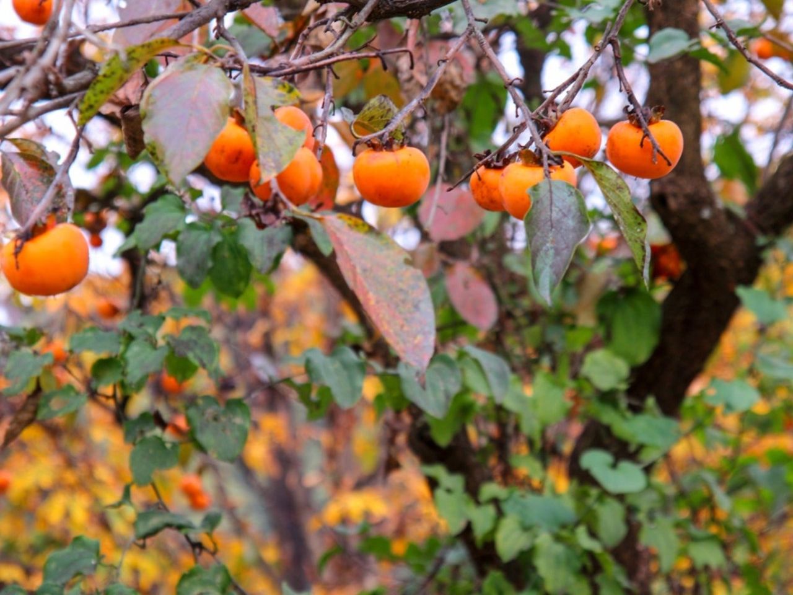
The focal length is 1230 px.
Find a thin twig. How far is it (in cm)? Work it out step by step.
Pixel: (634, 101)
Edge pixels: (609, 40), (669, 166)
Size in pixels = √((669 − 609)² + (166 − 40)²) = 140 px
Actual size ≈ 11.3 cm
Distance from the camera = focal length × actual size / size in pixels = 1230 × 11.3 / 140 = 99.3 cm
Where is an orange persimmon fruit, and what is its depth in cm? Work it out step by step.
Pixel: (391, 176)
Edge pixels: (352, 176), (429, 176)
Size in pixels = 429 − 352 = 77 px
Actual size ≈ 6.2 cm
Distance from the camera = focal length × actual size / size in pixels = 1230 × 6.2 / 77 = 99.0 cm
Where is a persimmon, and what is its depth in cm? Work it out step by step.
Pixel: (640, 147)
Edge pixels: (606, 149), (682, 147)
Size in pixels = √((682 − 606)² + (149 − 147)²) = 76 px
Actual size ≈ 6.3 cm
Distance from the camera = focal length × actual size / size in pixels = 1230 × 6.3 / 76 = 102.0 cm
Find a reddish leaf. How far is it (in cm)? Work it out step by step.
Pixel: (385, 286)
Edge pixels: (339, 215), (430, 356)
Size in pixels = √((430 − 339)² + (356 − 215)²) = 168 px
Actual size ≈ 12.6 cm
Distance from the camera = focal length × actual size / size in pixels = 1230 × 12.6 / 168 = 92.2 cm
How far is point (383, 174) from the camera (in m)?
0.991
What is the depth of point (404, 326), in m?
0.912
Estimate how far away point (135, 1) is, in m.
1.145
